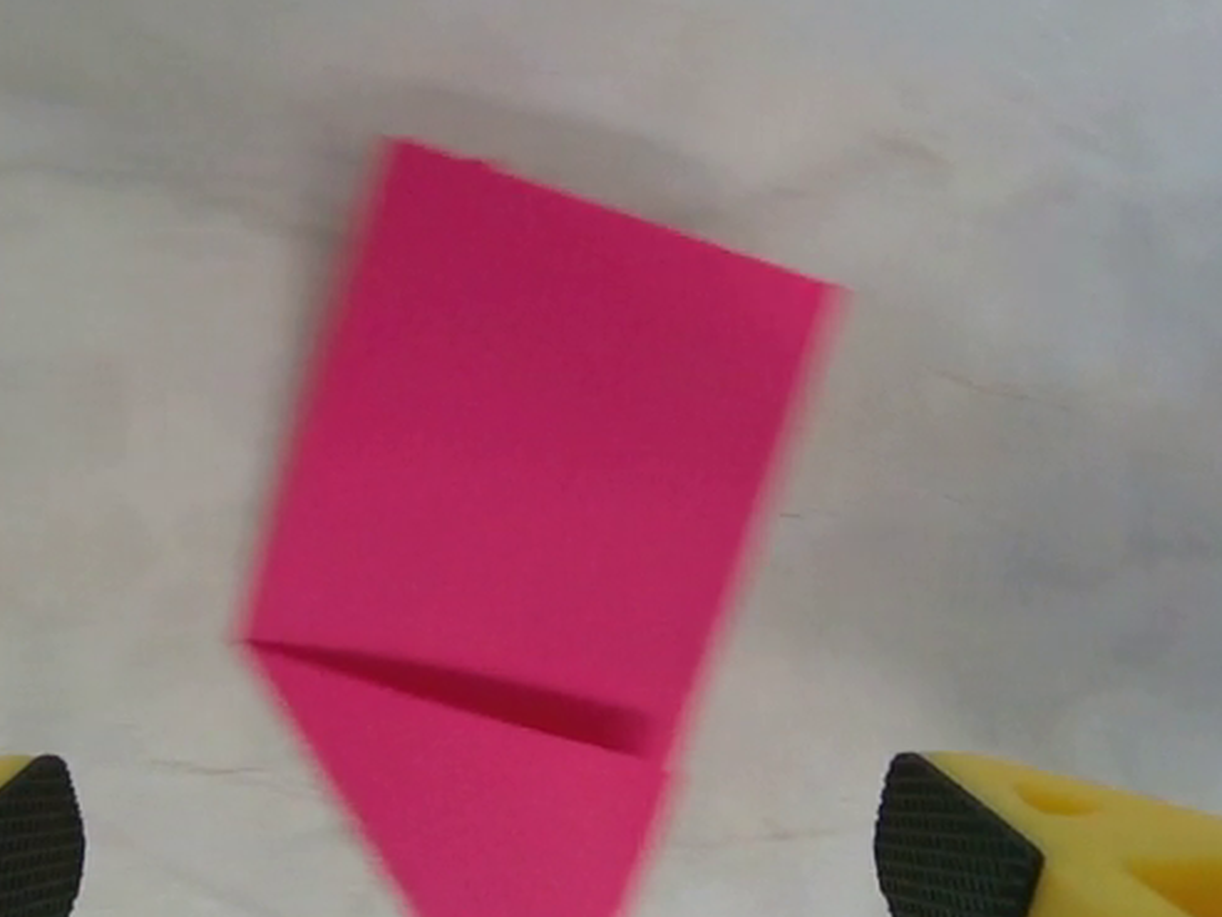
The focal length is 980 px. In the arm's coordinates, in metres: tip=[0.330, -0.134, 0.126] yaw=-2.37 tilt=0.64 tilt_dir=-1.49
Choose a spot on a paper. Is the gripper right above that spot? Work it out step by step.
Paper: at (545, 413)
Spot straight below the gripper: (233, 631)
Gap right in the image ≈ 0.060 m
Gap up in the image ≈ 0.043 m
Image right, in the arm's axes = (cos(yaw), sin(yaw)) = (cos(-2.37), sin(-2.37)) = (-0.717, -0.697)
Image up, in the arm's axes = (-sin(yaw), cos(yaw)) = (0.697, -0.717)
Move = gap right × image right + gap up × image up = 0.060 × (-0.717, -0.697) + 0.043 × (0.697, -0.717) = (-0.013, -0.073) m
Goal = tip + move = (0.330, -0.134) + (-0.013, -0.073) = (0.317, -0.207) m
Distance to move = √((-0.013)² + (-0.073)²) = 0.074 m
Lined up (within 0.02 m)? 0.074 ≥ 0.02, so no
